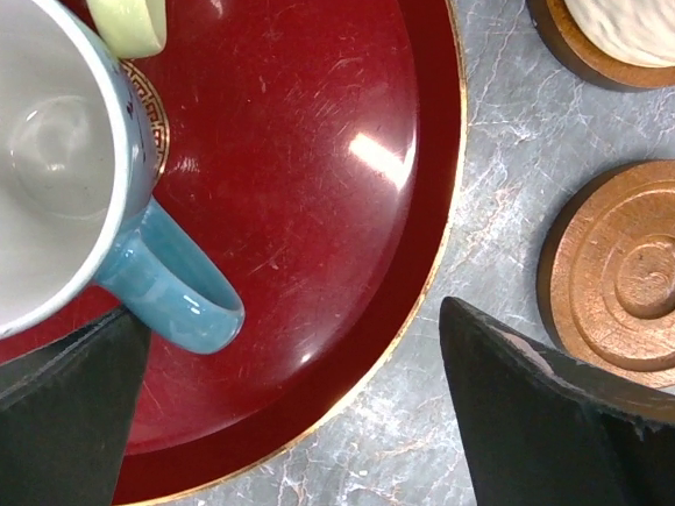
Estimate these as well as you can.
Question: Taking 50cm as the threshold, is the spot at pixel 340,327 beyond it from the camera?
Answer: no

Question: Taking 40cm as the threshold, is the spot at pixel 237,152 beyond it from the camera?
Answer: no

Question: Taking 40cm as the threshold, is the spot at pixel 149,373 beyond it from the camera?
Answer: no

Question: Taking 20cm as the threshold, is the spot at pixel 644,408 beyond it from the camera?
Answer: no

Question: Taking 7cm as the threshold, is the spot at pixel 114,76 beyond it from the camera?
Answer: yes

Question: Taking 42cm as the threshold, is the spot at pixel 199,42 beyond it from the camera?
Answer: no

